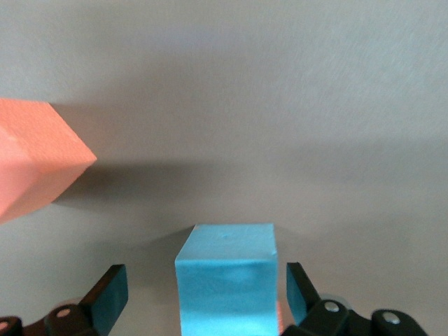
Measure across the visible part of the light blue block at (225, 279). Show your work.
True size ≈ 5.9 cm
Edges: (178, 280), (277, 279)
Size in pixels = √((277 − 178)² + (280 − 279)²) = 99 px
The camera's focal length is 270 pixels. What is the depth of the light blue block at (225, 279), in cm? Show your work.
Distance = focal length × true size ÷ size in pixels = 270 × 5.9 ÷ 99 = 16.1 cm
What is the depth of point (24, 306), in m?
0.254
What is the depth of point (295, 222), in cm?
21.2
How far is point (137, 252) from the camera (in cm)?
23.0
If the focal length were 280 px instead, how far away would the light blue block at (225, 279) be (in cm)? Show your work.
Distance = focal length × true size ÷ size in pixels = 280 × 5.9 ÷ 99 = 16.7 cm
